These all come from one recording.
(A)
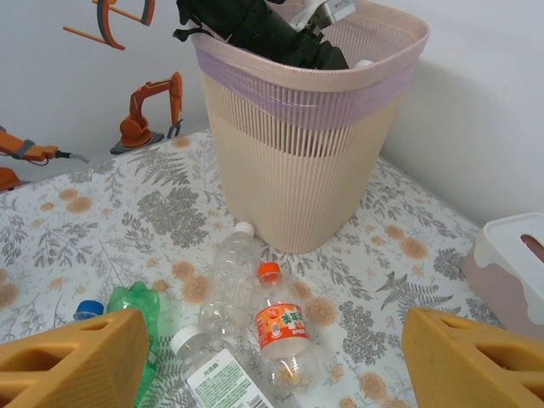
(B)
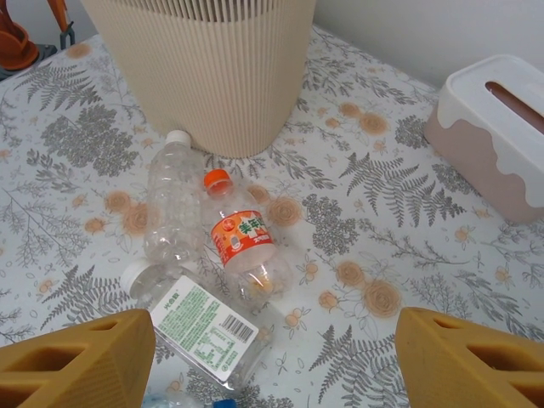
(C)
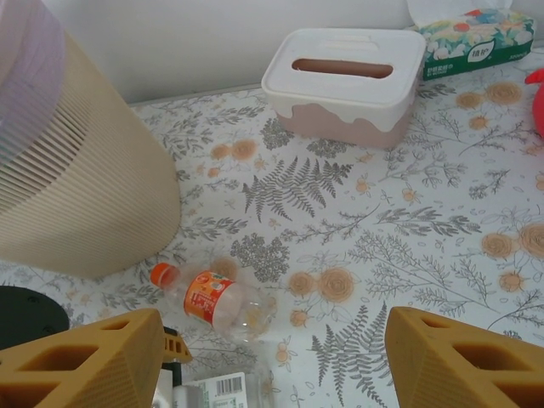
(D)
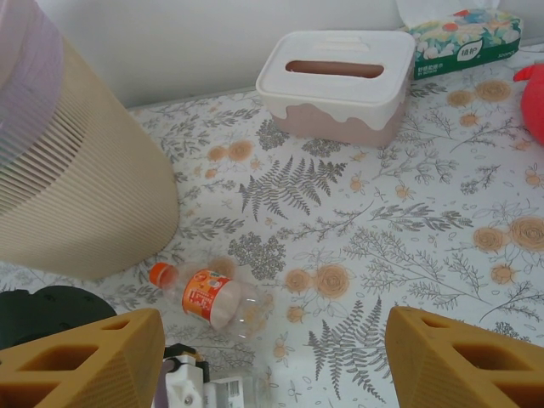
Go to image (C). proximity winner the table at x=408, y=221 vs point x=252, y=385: point x=252, y=385
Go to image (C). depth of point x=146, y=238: 44.1 cm
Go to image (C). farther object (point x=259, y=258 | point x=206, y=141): point x=206, y=141
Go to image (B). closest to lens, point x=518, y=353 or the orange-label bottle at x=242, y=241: point x=518, y=353
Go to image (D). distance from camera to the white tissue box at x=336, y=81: 41.7 cm
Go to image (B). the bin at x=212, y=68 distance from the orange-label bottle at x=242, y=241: 17.0 cm
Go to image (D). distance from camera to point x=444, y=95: 45.8 cm
